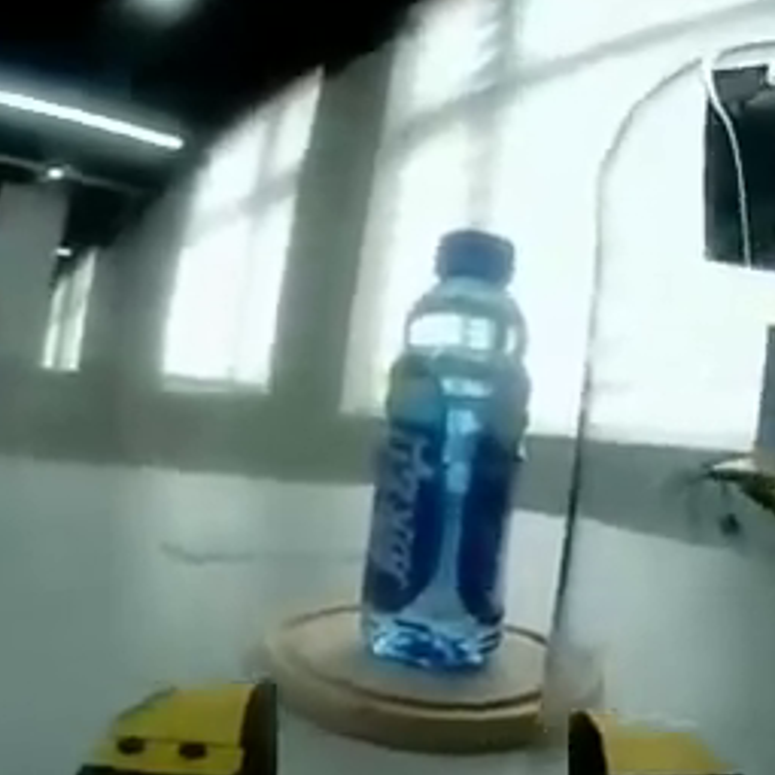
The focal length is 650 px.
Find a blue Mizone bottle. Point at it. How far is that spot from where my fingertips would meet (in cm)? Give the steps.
Where the fingertips would meet: at (426, 667), depth ≈ 12.4 cm
Blue Mizone bottle: at (460, 381), depth ≈ 28.8 cm
Ahead = object depth - fingertip depth = 28.8 - 12.4 = 16.4 cm
Right of the fingertips ≈ 1.2 cm
Down from the fingertips ≈ -6.7 cm
Straight-line distance = √(ahead² + right² + down²) = √(16.4² + 1.2² + (-6.7)²) = 17.8 cm
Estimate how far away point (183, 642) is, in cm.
31.2
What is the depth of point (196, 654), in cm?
29.9
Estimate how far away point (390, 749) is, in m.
0.233
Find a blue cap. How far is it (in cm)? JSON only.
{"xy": [478, 256], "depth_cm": 30.2}
